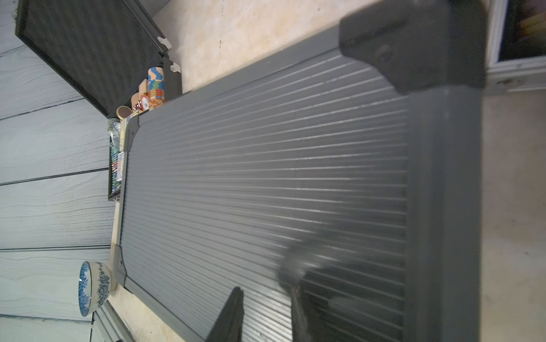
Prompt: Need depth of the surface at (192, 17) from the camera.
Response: Approximately 36.0 cm.

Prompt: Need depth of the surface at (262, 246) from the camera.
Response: Approximately 11.0 cm.

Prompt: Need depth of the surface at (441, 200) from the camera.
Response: Approximately 6.5 cm.

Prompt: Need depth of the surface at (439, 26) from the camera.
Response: Approximately 7.0 cm.

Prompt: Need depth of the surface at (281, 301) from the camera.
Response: Approximately 10.0 cm.

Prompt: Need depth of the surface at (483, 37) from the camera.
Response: Approximately 6.8 cm.

